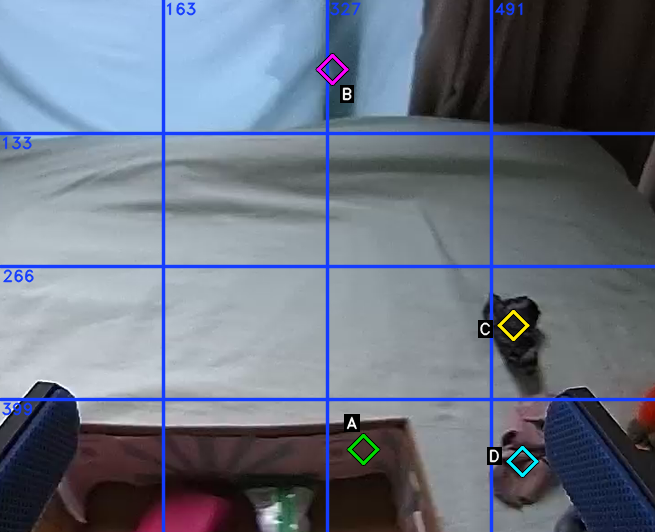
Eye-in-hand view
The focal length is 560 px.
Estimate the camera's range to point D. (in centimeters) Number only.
51.1
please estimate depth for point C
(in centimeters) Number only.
63.2
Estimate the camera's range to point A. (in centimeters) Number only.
46.5
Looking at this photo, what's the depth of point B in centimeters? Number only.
105.5
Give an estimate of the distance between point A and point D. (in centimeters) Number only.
17.6
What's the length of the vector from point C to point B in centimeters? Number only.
66.3
